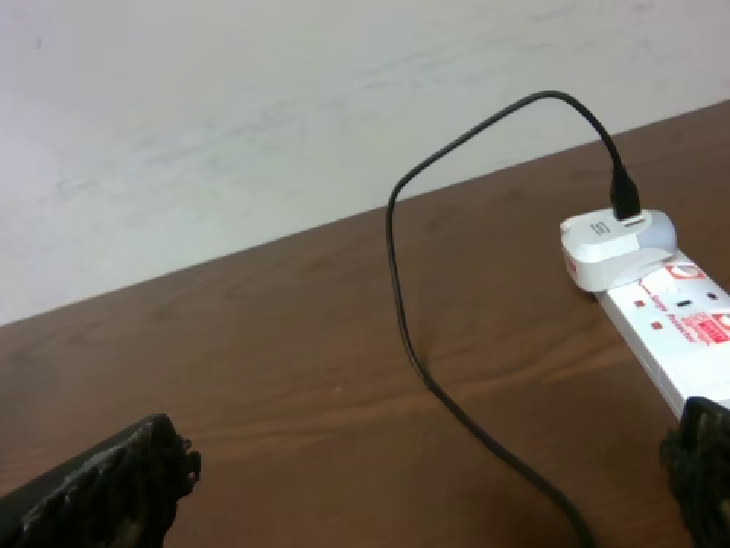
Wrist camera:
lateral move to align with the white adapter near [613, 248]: 5.0 in right
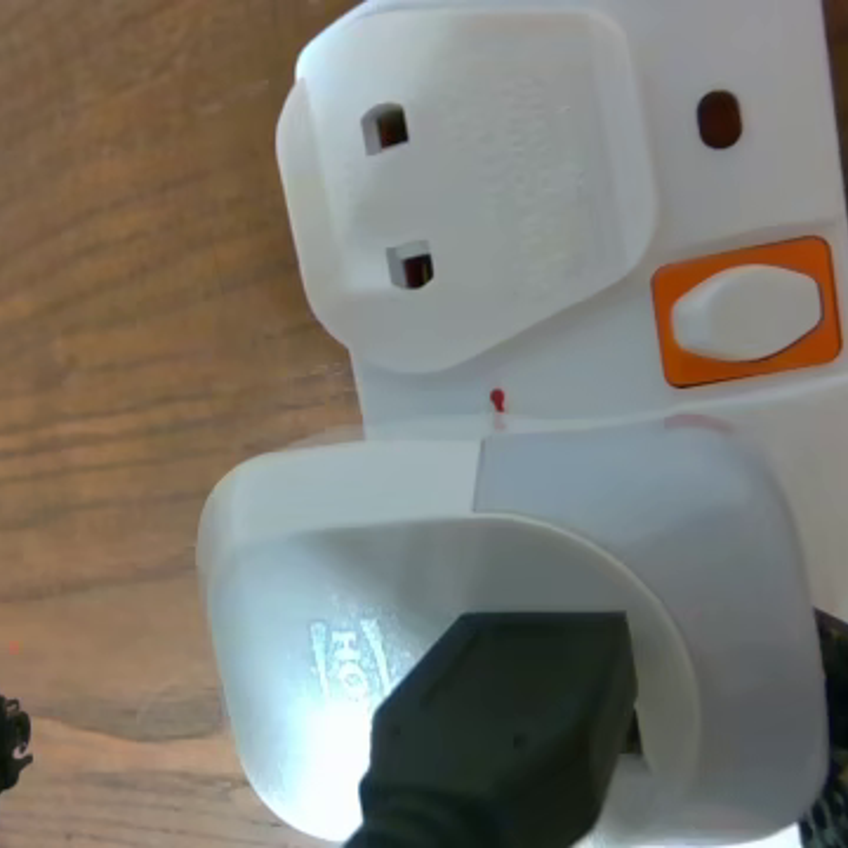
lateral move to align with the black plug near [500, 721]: 0.4 in right
